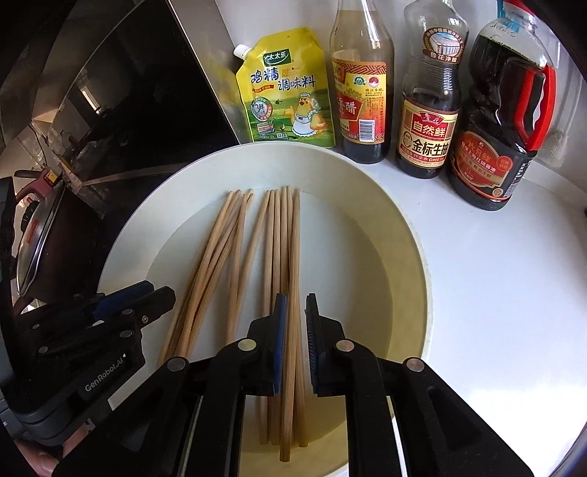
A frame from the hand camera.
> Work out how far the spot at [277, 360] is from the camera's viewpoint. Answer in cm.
7.7 cm
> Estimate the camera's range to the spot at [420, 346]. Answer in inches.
3.8 in
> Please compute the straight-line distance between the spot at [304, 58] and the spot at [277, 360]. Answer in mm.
305 mm
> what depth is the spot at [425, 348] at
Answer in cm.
9.3 cm
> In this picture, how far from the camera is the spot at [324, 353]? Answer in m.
0.079 m
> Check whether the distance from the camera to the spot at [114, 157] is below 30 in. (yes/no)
Yes
